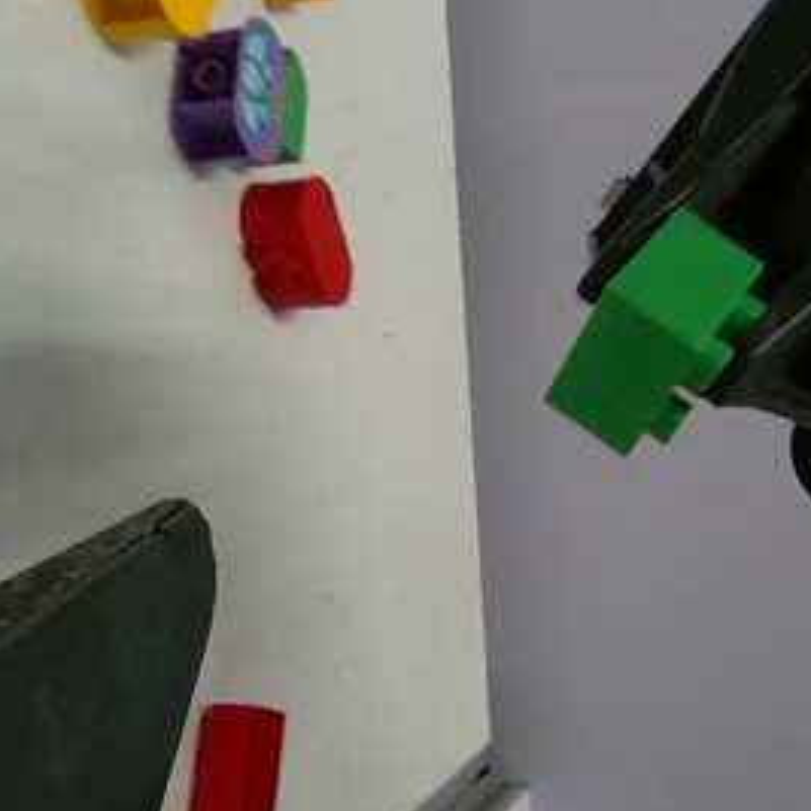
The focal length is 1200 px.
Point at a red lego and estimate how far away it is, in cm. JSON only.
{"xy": [241, 736], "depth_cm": 48.4}
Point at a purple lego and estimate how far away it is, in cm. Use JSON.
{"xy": [232, 74], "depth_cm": 49.4}
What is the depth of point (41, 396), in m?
0.404
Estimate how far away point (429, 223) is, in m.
0.773
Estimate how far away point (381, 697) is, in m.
0.660
